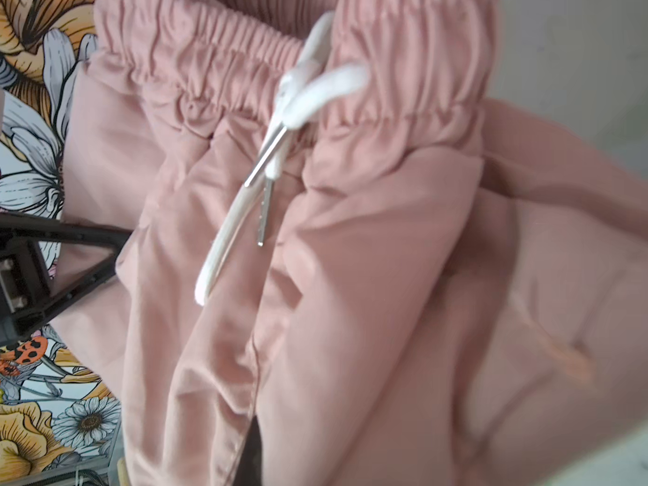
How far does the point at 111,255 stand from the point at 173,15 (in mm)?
137

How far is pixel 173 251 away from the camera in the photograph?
0.113m

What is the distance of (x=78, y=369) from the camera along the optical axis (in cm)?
47.8

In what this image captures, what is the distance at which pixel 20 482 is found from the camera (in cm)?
49.2

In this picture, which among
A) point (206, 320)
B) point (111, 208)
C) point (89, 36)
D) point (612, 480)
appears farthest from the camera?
point (89, 36)

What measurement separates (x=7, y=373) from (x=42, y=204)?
27.1 centimetres

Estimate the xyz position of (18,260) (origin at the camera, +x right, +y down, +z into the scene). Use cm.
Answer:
(-16.8, 0.9, 14.7)

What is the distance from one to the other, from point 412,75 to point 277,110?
0.130 feet

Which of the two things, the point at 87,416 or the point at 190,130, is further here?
the point at 87,416

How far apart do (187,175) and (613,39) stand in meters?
0.188

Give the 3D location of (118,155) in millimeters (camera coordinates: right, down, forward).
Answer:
(-105, -42, 147)

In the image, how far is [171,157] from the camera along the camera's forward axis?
0.123m

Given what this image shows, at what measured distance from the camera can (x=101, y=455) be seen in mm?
589

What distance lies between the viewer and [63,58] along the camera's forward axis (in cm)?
32.0

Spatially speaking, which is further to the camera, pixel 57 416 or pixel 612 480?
pixel 57 416

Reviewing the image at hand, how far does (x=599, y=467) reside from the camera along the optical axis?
143mm

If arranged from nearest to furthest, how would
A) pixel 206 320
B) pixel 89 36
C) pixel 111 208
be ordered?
pixel 206 320
pixel 111 208
pixel 89 36

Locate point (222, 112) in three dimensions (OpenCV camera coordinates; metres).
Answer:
(-0.038, -0.044, 0.112)

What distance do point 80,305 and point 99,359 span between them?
0.114 feet

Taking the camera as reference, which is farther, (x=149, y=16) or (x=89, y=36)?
(x=89, y=36)

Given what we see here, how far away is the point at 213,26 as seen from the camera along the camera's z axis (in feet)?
0.334

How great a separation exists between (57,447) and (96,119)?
2.258 feet

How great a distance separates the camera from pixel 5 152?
31.6 cm
